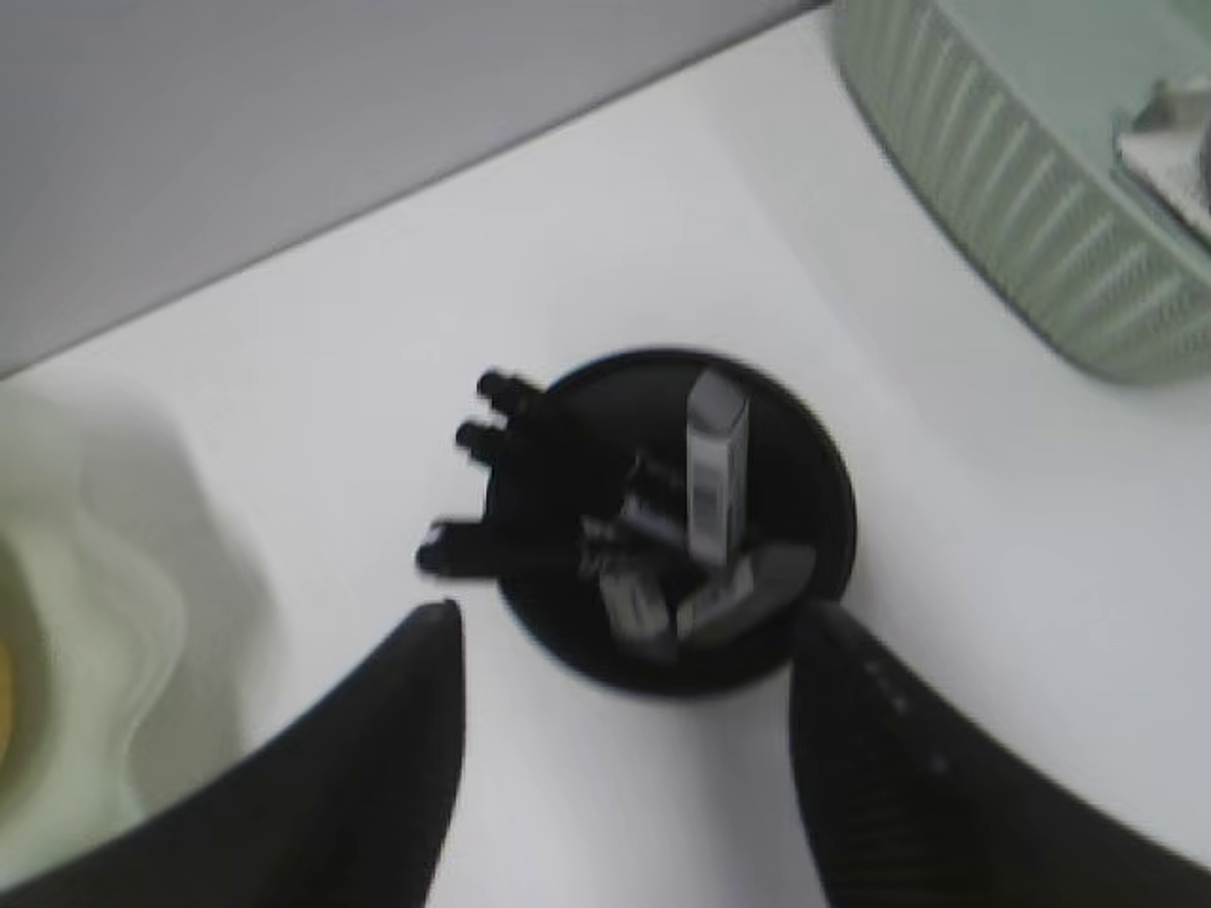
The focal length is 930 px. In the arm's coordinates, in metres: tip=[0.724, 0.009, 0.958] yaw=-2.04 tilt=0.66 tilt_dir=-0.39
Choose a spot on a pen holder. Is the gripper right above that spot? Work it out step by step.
Pen holder: pixel (629, 396)
Spot straight below the gripper: (637, 678)
Error right in the picture ≈ -0.002 m
Error up in the picture ≈ 0.056 m
Picture right, in the arm's axes = (cos(yaw), sin(yaw)) = (cos(-2.04), sin(-2.04)) = (-0.452, -0.892)
Picture up, in the arm's axes = (-sin(yaw), cos(yaw)) = (0.892, -0.452)
Move = error right · picture right + error up · picture up = -0.002 · (-0.452, -0.892) + 0.056 · (0.892, -0.452) = (0.051, -0.024) m
Target = tip + move = (0.724, 0.009) + (0.051, -0.024) = (0.775, -0.015) m
Distance to move = √(0.051² + (-0.024)²) = 0.056 m
Lined up (within 0.02 m)? 0.056 ≥ 0.02, so no
